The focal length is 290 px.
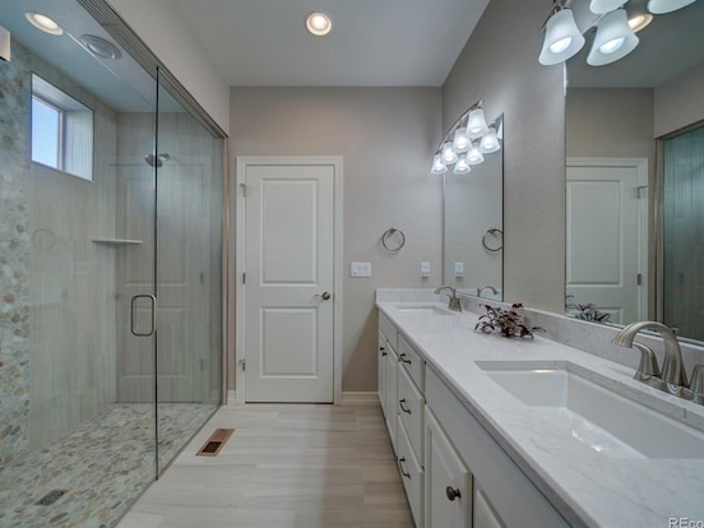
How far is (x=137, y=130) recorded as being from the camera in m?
1.87

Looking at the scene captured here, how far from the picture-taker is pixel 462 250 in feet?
7.12

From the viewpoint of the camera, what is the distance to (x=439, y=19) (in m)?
1.87

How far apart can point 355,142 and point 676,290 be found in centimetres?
221

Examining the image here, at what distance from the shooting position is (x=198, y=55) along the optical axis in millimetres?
1981

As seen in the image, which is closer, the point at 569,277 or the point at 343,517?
the point at 569,277

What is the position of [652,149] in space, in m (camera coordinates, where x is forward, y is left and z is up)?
(0.88, -0.89, 0.34)

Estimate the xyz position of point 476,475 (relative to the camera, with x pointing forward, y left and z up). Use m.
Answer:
(0.71, -0.30, -0.51)

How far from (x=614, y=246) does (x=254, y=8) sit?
227 centimetres

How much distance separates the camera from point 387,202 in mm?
2532

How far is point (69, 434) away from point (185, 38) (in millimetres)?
2462

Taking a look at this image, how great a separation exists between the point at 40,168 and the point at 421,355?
6.88 ft

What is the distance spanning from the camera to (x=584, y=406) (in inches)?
35.2

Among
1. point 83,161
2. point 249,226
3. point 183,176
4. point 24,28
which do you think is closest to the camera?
point 24,28

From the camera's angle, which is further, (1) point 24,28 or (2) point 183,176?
(2) point 183,176

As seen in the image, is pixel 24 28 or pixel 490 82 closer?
pixel 24 28

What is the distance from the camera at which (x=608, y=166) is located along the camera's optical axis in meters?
1.03

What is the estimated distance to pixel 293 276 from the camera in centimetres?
251

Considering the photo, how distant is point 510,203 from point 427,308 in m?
1.08

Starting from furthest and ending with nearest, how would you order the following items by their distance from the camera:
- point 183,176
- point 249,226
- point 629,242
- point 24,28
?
point 249,226 → point 183,176 → point 24,28 → point 629,242

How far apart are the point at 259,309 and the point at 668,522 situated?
2452mm

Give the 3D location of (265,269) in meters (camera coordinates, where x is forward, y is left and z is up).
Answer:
(2.50, 0.77, -0.05)

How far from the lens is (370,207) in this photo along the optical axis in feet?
8.28
